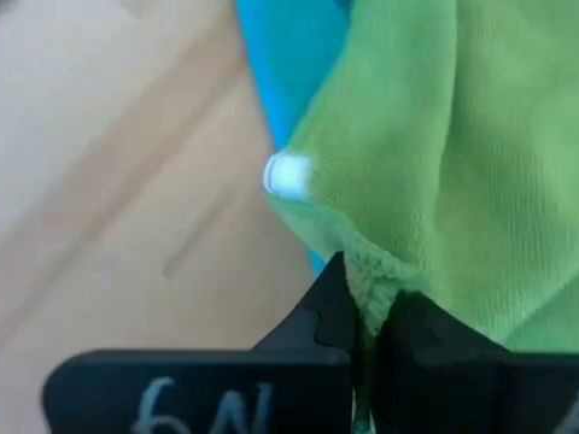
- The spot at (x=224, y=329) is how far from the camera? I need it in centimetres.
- Its depth is about 13.1 centimetres.
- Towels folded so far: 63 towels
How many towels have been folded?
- 63 towels have been folded so far.
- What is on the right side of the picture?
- A green cloth
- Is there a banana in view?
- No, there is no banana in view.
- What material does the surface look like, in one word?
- Wood
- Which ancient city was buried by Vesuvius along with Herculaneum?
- Pompeii
